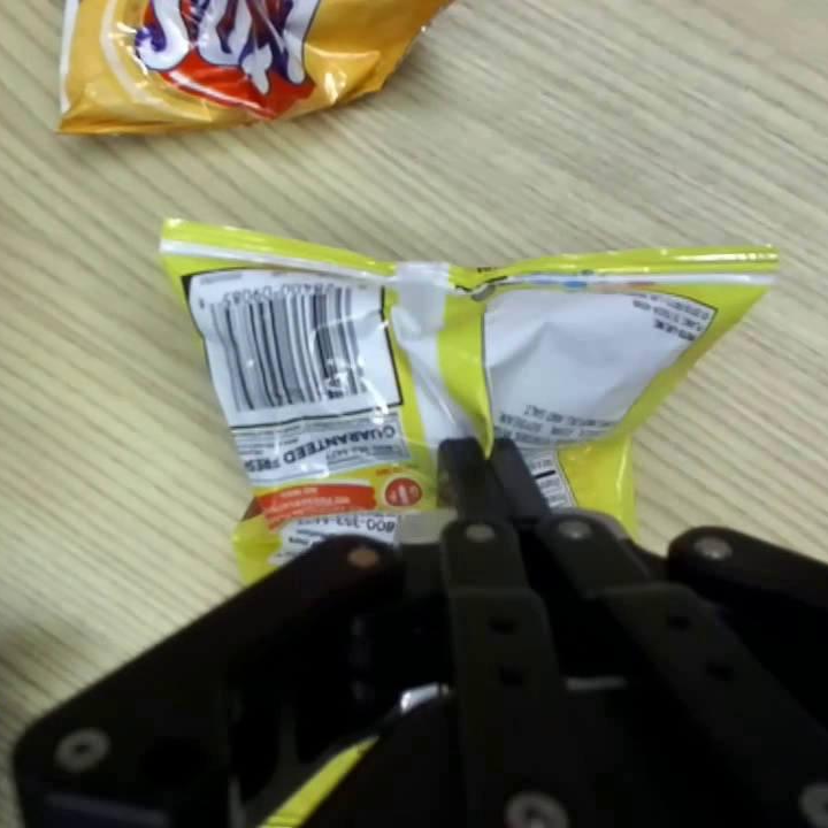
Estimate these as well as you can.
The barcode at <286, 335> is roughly 0.028 m across.
